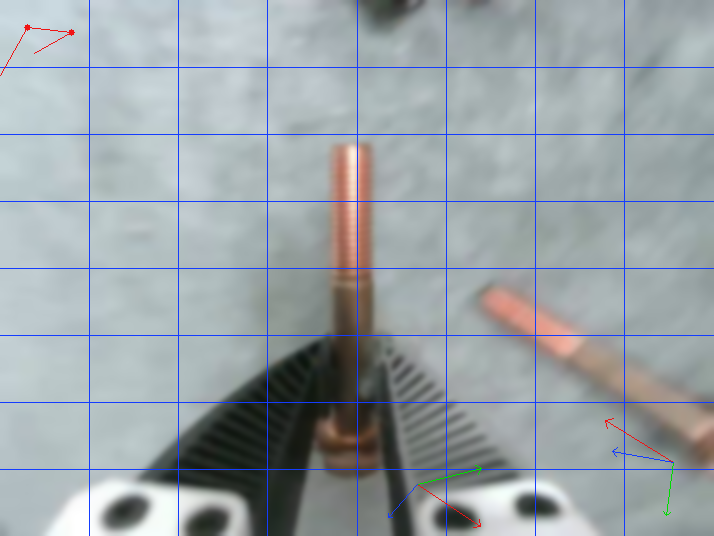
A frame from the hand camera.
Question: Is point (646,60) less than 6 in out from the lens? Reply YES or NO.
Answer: YES

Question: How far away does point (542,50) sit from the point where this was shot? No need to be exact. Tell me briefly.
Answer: Maybe 5 in.

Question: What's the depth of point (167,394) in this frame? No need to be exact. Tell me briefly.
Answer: 10 in.

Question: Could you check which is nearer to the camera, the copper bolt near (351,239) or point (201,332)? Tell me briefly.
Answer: The copper bolt near (351,239) is nearer the lens.

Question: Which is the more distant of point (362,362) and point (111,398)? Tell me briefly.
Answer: The more distant is point (111,398).

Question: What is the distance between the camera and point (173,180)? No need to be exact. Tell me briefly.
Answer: Maybe 8 in.

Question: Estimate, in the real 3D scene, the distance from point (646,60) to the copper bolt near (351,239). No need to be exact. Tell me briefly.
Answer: It comes to 3 in.

